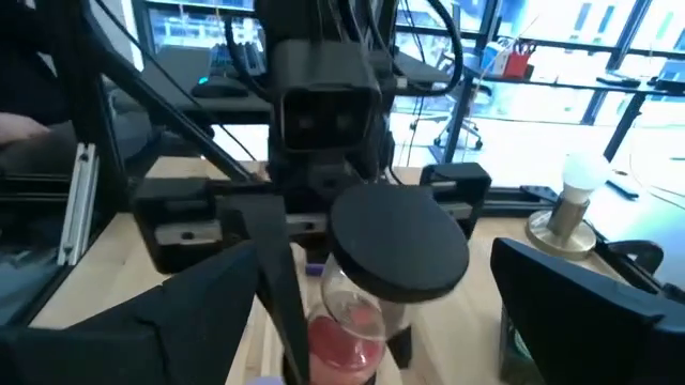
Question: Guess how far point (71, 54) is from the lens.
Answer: 38.4 cm.

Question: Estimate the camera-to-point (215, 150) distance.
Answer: 47.6 cm.

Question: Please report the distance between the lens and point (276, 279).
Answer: 13.3 cm.

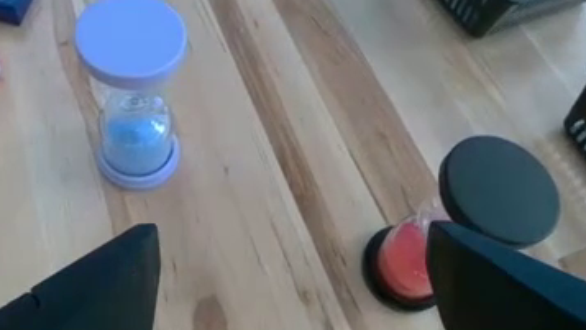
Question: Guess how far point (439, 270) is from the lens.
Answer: 10.3 cm.

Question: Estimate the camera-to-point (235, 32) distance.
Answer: 35.1 cm.

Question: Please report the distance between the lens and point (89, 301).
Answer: 6.9 cm.

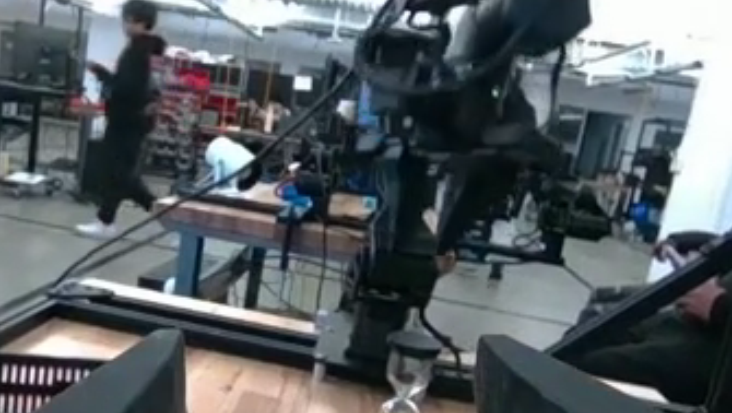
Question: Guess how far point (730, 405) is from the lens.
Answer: 75.7 cm.

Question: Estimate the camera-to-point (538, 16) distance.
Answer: 50.9 cm.

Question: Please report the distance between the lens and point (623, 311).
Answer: 75.7 cm.

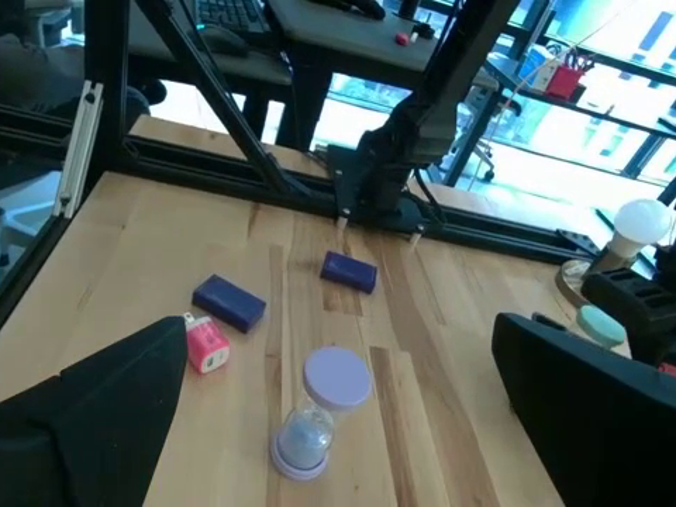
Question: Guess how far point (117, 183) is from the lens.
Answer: 53.5 cm.

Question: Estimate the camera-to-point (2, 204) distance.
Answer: 126.9 cm.

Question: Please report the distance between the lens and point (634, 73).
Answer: 350.5 cm.

